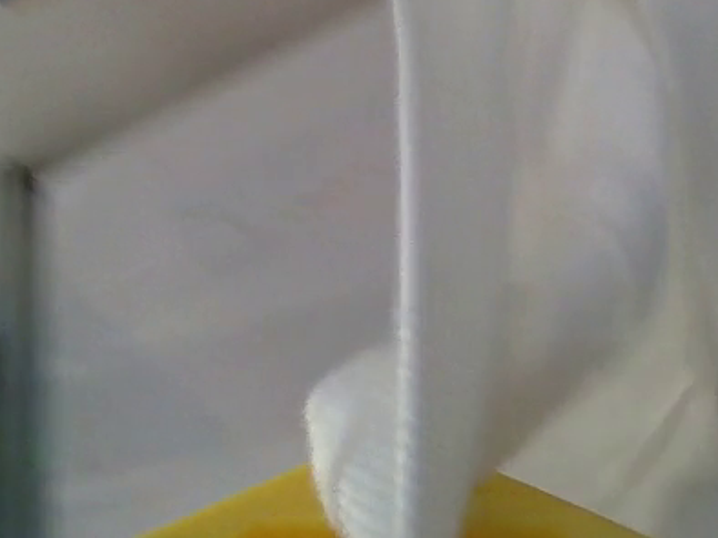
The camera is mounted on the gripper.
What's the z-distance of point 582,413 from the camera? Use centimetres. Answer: 31.1
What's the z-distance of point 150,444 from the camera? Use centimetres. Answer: 39.0
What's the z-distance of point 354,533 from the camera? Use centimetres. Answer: 7.1
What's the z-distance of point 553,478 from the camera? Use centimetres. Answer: 29.9
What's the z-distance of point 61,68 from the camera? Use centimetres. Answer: 61.5
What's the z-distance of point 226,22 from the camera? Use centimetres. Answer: 63.2
